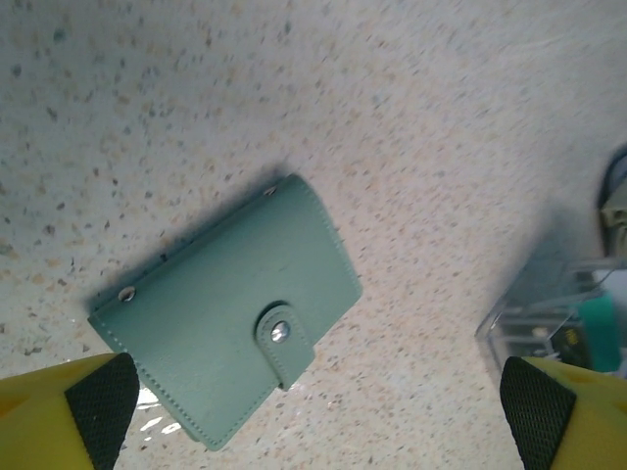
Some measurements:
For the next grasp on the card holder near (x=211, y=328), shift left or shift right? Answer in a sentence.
With respect to the fingers, the card holder near (x=211, y=328) is located on the left.
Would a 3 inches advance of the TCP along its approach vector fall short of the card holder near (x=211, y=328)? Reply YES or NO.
NO
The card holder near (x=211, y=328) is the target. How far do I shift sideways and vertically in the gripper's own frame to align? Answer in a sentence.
Aligning the claw with the card holder near (x=211, y=328) in the gripper's frame takes 1.7 inches left and 1.2 inches down.
